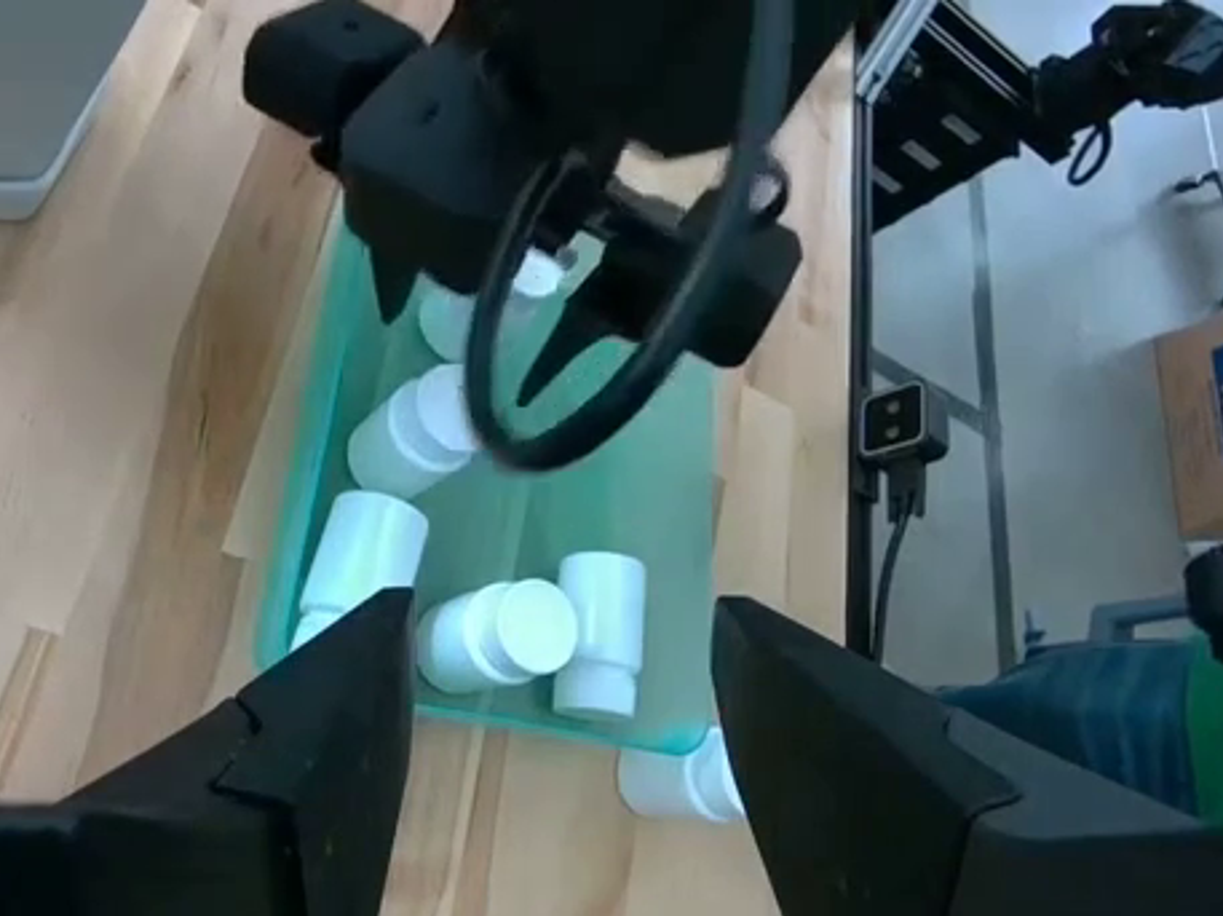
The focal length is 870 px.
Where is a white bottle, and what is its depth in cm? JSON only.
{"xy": [496, 638], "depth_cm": 32.2}
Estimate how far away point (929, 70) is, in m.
0.806
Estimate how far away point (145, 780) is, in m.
0.062
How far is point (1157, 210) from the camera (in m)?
3.461
